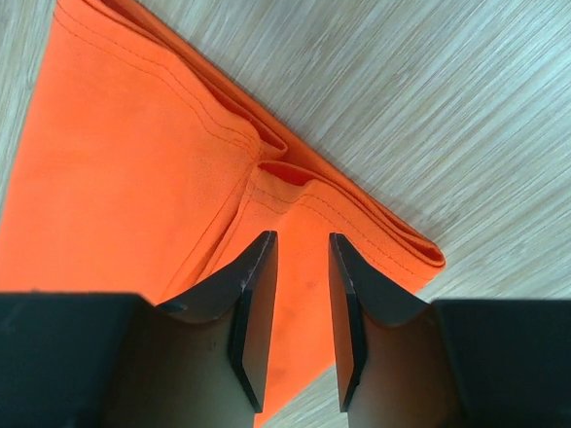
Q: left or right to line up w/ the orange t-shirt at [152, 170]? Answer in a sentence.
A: Horizontally, the orange t-shirt at [152, 170] is offset from the gripper to the left.
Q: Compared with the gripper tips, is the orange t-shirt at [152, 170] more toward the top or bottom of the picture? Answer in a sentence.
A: The orange t-shirt at [152, 170] is closer to the top edge than the gripper tips.
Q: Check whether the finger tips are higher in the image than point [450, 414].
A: Yes.
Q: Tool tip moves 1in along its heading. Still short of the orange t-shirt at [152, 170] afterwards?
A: Yes.
